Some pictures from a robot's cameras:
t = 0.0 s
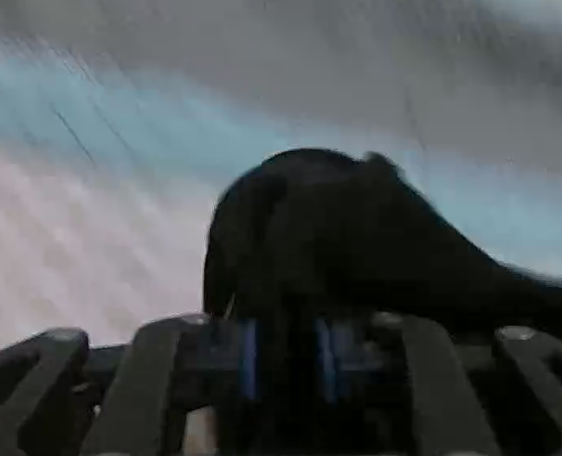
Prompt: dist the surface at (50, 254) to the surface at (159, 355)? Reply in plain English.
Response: The estimated distance from the surface at (159, 355) to the surface at (50, 254) is 21.0 centimetres.

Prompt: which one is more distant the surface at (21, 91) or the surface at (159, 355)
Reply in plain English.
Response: Looking at the surface at (21, 91) and the surface at (159, 355), the one further back is the surface at (21, 91).

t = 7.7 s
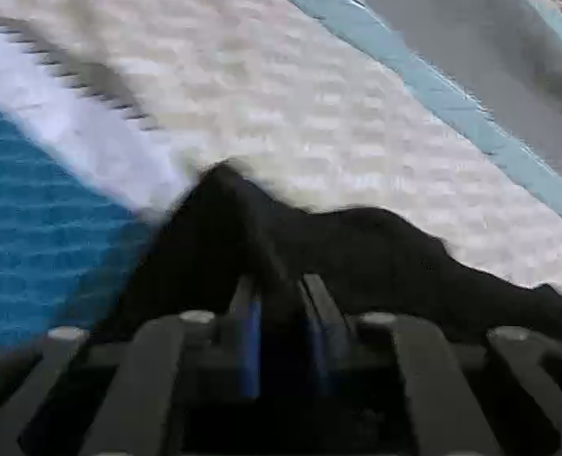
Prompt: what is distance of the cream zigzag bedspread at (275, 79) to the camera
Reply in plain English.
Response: Measured from the camera, the cream zigzag bedspread at (275, 79) is 38.5 centimetres away.

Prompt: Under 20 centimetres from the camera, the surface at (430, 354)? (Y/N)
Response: Y

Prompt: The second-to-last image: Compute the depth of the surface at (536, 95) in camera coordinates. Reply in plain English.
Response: The surface at (536, 95) sits 52.0 centimetres from the camera.

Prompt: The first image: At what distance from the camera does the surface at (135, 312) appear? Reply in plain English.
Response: Along the camera's viewing axis, the surface at (135, 312) is 26.9 centimetres out.

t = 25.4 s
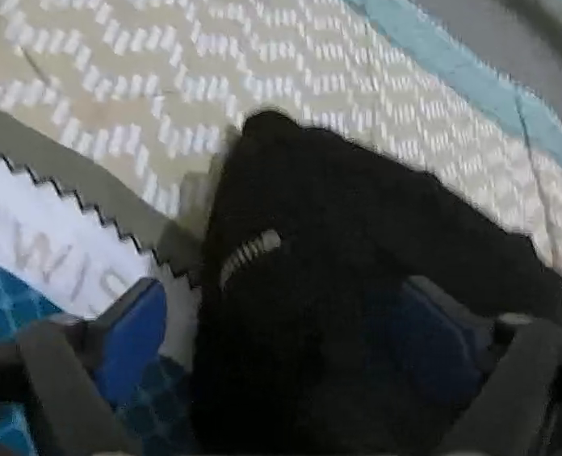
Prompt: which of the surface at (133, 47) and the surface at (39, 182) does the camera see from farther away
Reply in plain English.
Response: Comparing the surface at (133, 47) with the surface at (39, 182), the object at greater depth is the surface at (133, 47).

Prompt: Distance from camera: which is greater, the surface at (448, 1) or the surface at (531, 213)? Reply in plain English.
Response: Given the surface at (448, 1) and the surface at (531, 213), the farther one from the lens is the surface at (448, 1).

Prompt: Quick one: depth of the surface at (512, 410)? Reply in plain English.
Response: The camera sees the surface at (512, 410) at a depth of 7.2 centimetres.

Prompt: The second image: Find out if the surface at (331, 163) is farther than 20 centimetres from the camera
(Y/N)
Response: Y

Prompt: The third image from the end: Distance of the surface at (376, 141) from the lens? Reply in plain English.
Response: From the lens, the surface at (376, 141) is about 43.7 centimetres away.

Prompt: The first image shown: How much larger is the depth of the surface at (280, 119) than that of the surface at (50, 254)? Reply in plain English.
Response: The front-to-back separation from the surface at (50, 254) back to the surface at (280, 119) is 14.0 centimetres.

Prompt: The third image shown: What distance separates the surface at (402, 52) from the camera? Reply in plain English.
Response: The camera is separated from the surface at (402, 52) by 44.4 centimetres.

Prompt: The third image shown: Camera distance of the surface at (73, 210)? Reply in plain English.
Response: The z-distance from the camera to the surface at (73, 210) is 18.5 centimetres.

